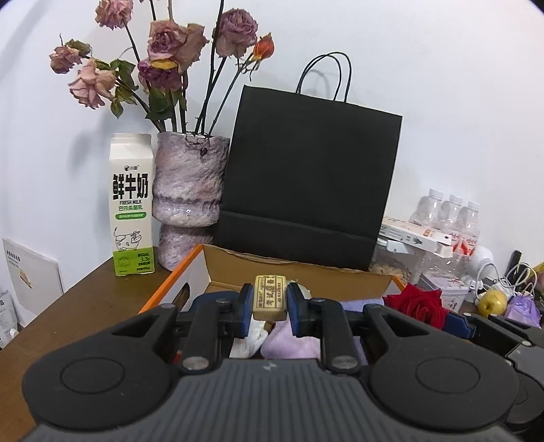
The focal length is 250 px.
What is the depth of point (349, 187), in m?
0.36
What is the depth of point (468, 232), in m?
0.44
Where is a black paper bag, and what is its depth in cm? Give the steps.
Position in the image: (306, 184)
Edges: (227, 163), (388, 196)
Size in the image = √((388 - 227)² + (196 - 163)²) = 164 px
Physical size ≈ 24.9 cm
Depth = focal length · physical size / size in the image = 250 · 24.9 / 164 = 38.0 cm
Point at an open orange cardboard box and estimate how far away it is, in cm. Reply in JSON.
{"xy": [170, 282], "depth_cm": 27.2}
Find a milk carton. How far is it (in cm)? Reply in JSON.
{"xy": [131, 204], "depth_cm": 35.1}
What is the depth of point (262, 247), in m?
0.40
